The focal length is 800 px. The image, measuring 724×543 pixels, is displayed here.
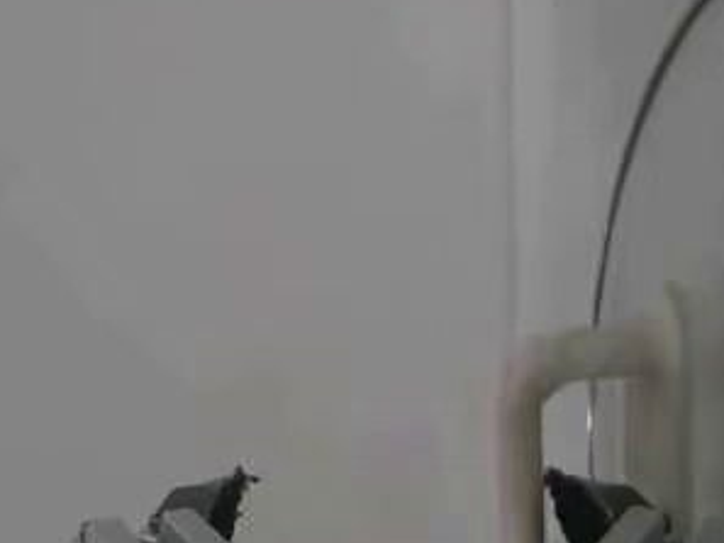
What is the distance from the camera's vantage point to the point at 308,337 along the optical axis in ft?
1.771

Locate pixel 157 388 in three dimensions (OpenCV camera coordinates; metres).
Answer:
(-0.135, 0.077, 0.526)

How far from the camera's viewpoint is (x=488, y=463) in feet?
1.812

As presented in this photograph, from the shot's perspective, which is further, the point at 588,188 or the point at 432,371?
the point at 432,371

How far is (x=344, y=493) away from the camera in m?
0.541

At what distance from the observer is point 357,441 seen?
21.36 inches

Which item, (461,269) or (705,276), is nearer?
(705,276)

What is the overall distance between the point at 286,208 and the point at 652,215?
0.293 meters

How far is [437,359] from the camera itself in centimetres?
55.1

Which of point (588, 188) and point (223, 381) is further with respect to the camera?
point (223, 381)

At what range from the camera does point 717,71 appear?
24.2 cm

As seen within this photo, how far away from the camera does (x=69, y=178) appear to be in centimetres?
52.1

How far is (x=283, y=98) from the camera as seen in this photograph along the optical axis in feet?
1.772

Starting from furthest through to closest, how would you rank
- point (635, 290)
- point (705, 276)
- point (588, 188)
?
1. point (588, 188)
2. point (635, 290)
3. point (705, 276)

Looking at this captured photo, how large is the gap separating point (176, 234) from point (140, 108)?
0.282 ft

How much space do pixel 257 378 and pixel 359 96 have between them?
0.663 ft

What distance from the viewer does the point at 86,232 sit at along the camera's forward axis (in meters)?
0.520

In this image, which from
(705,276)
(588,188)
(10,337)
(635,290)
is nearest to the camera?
(705,276)

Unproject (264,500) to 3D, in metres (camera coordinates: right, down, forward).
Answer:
(-0.066, 0.154, 0.532)

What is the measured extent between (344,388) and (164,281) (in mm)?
140

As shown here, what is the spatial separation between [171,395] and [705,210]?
1.228ft

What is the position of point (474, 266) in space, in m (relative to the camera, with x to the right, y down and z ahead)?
(0.077, -0.003, 0.554)

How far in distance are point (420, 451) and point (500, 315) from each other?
109 millimetres
